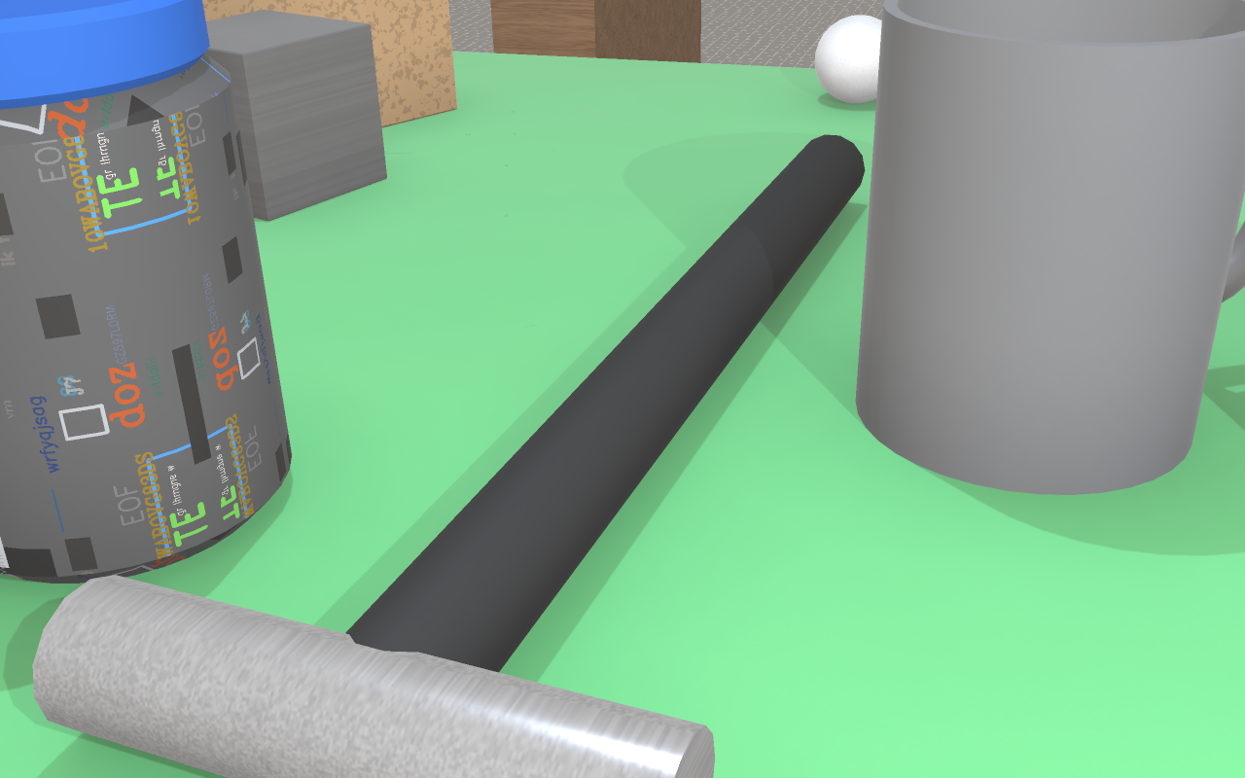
Operator: Determine whether the ball near (850, 58) is located at a distance greater than 1.3 metres from the camera. Format: JSON
Robot: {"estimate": false}
Operator: How far from the camera would you say the hammer near (459, 588) is (m)? Format: JSON
Robot: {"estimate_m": 0.217}
Operator: What is the Euclidean distance between the ball near (850, 58) and the hammer near (459, 588) (m)? Format: JSON
Robot: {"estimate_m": 0.420}
